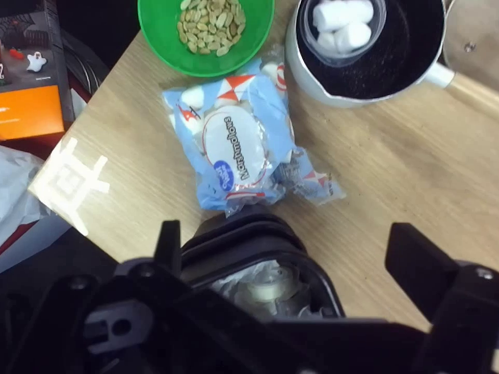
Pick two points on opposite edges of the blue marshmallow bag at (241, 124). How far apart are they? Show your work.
Real size ≈ 16.1 cm
Edge pixels: (223, 79), (273, 202)
Size in pixels = √((273 − 223)² + (202 − 79)²) = 133 px
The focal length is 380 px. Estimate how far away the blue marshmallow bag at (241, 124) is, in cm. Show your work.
Depth = focal length × real size / size in pixels = 380 × 16.1 / 133 = 46.0 cm
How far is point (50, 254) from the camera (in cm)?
139.5
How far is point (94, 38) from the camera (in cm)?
126.0
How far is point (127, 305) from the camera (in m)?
0.11
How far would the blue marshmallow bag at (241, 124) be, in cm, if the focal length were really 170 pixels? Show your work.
Depth = focal length × real size / size in pixels = 170 × 16.1 / 133 = 20.6 cm
